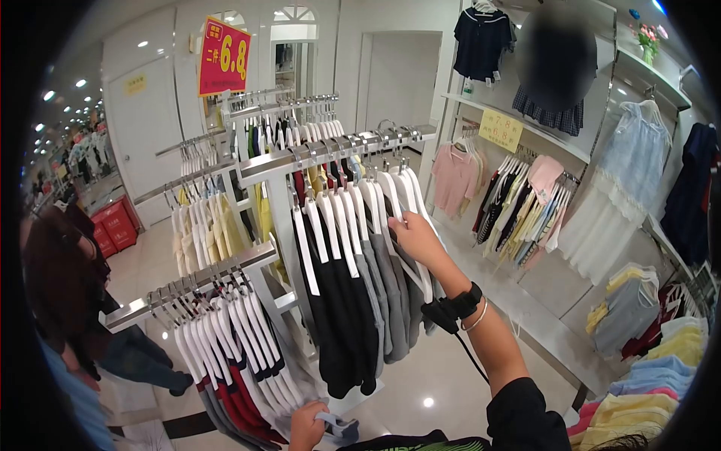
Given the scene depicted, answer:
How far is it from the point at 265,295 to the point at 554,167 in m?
1.49

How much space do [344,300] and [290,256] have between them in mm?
130

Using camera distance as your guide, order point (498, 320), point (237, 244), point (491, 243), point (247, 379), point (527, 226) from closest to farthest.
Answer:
point (498, 320) < point (247, 379) < point (237, 244) < point (527, 226) < point (491, 243)

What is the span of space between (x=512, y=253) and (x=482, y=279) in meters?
0.52

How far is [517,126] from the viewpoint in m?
1.14

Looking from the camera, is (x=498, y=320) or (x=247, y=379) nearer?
(x=498, y=320)

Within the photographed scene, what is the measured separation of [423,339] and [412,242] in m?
1.05

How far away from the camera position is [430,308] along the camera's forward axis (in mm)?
340

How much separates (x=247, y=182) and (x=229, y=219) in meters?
0.56

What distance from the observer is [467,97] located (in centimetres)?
159.9

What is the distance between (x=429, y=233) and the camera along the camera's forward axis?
1.126 ft

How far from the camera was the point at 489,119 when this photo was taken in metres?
1.29

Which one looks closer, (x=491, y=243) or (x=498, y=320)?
(x=498, y=320)

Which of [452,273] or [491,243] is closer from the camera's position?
[452,273]

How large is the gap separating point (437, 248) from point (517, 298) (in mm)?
1822

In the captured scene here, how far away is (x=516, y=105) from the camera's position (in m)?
1.04

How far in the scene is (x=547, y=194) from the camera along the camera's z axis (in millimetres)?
1090

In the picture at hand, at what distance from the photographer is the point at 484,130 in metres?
1.36

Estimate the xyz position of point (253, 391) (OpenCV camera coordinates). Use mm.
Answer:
(-228, 320, 306)

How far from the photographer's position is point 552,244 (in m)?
1.07

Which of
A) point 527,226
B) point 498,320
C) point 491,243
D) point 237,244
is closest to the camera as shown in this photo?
point 498,320

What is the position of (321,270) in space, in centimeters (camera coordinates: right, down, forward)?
(-8.3, 7.5, 35.3)

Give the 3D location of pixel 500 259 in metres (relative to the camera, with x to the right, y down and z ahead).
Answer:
(0.963, 0.288, 1.575)
